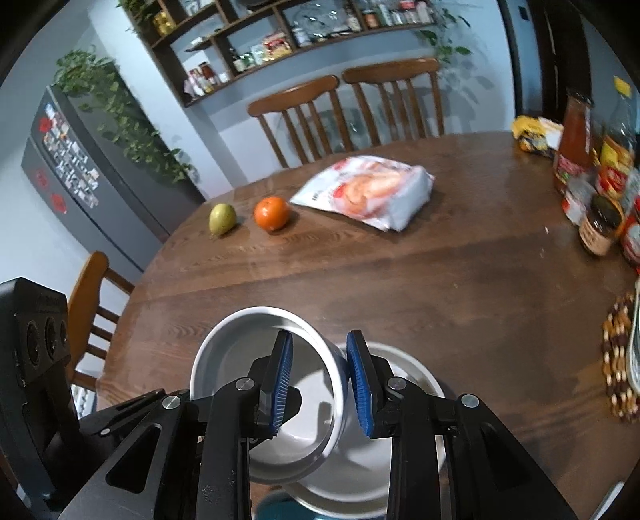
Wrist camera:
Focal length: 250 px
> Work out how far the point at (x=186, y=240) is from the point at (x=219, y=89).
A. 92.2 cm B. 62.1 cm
A. 92.2 cm
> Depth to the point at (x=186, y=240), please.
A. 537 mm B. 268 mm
A. 537 mm
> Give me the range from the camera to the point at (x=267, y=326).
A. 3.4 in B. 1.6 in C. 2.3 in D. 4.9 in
D. 4.9 in
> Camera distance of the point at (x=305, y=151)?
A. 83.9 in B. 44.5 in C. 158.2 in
B. 44.5 in
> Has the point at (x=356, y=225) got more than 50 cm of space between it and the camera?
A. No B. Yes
A. No
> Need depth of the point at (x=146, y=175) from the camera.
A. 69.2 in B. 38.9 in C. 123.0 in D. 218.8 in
B. 38.9 in
